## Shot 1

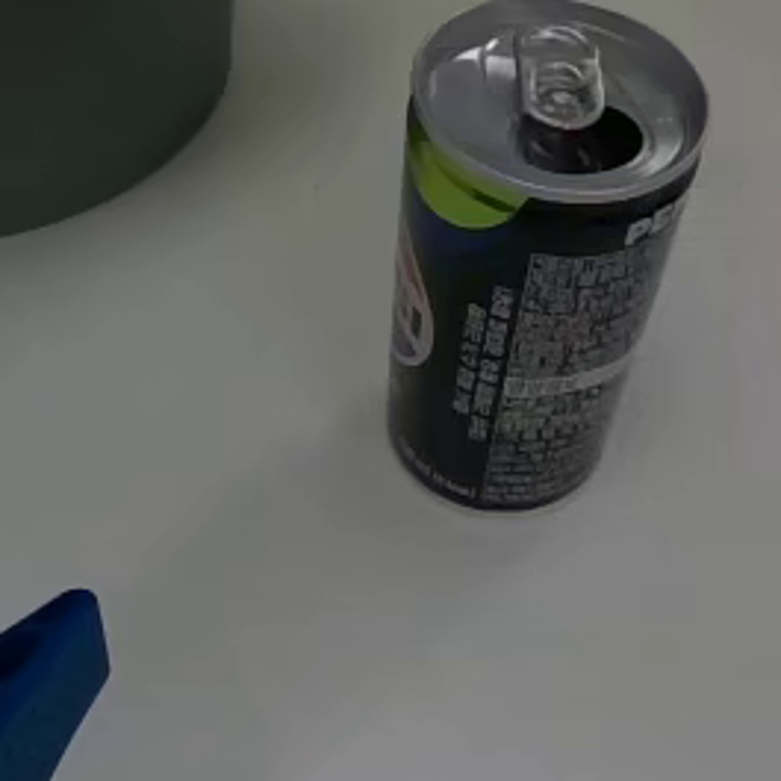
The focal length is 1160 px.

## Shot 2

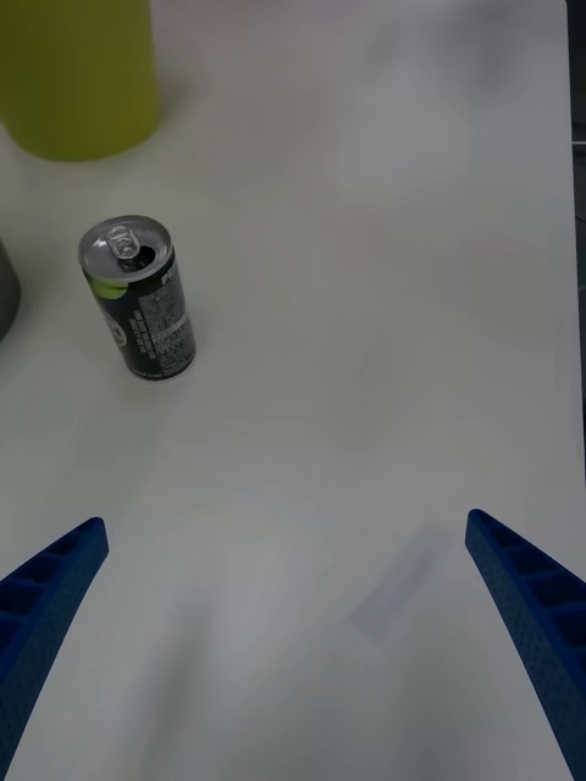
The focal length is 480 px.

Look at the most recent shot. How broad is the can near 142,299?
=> 1.9 inches
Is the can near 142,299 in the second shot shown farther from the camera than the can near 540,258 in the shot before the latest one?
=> yes
